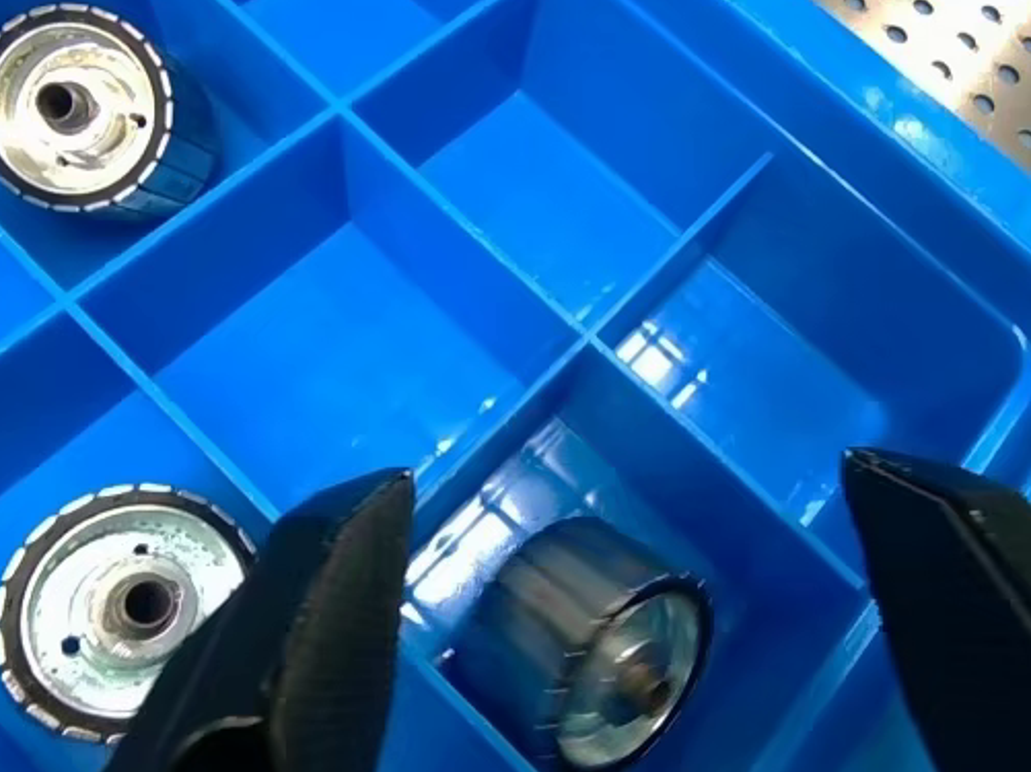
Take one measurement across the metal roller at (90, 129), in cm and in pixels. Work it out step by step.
Actual size: about 4.2 cm
Opposite edges: (84, 213), (101, 10)
Size in the image = sqrt((101 - 84)^2 + (213 - 10)^2) = 204 px
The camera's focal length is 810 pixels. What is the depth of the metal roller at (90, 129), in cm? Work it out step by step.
Depth = focal length * actual size / size in the image = 810 * 4.2 / 204 = 16.7 cm
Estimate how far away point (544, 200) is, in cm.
21.0
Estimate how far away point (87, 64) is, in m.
0.165
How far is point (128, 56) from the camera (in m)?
0.167
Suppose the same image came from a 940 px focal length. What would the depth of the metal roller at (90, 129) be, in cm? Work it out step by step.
Depth = focal length * actual size / size in the image = 940 * 4.2 / 204 = 19.4 cm
